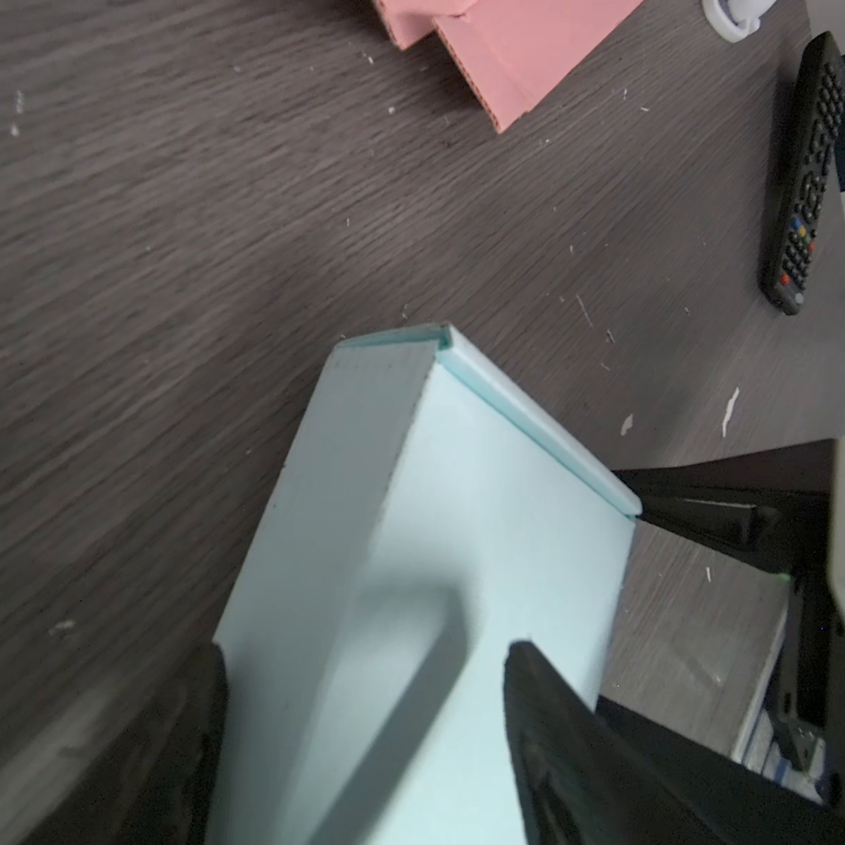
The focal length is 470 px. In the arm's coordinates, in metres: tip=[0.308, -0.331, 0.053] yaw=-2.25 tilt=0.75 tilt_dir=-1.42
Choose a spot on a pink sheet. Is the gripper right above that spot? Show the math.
Pink sheet: at (515, 42)
Where the gripper would land: (357, 676)
Gap right in the image ≈ 0.085 m
Gap up in the image ≈ 0.178 m
Image right, in the arm's axes = (cos(yaw), sin(yaw)) = (cos(-2.25), sin(-2.25)) = (-0.628, -0.778)
Image up, in the arm's axes = (-sin(yaw), cos(yaw)) = (0.778, -0.628)
Move = gap right · image right + gap up · image up = 0.085 · (-0.628, -0.778) + 0.178 · (0.778, -0.628) = (0.085, -0.178) m
Goal = tip + move = (0.308, -0.331) + (0.085, -0.178) = (0.393, -0.509) m
Length of the move = √(0.085² + (-0.178)²) = 0.197 m
Lined up (within 0.02 m)? 0.197 ≥ 0.02, so no
